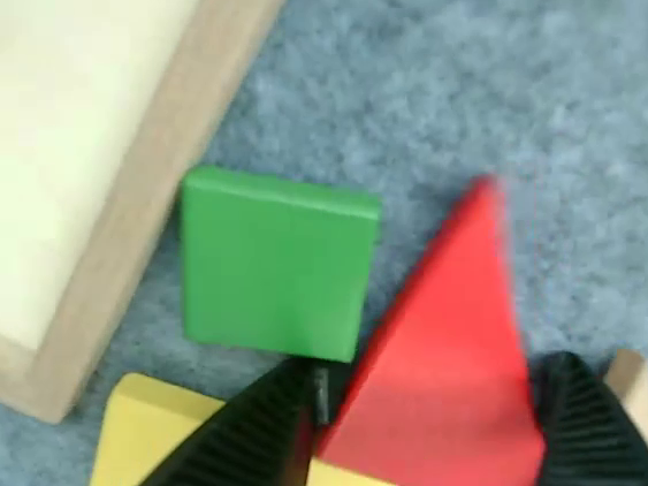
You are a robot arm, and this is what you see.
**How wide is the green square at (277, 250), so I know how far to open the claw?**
3.2 cm

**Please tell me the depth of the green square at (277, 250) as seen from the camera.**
8.9 cm

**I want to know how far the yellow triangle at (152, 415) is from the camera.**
10.8 cm

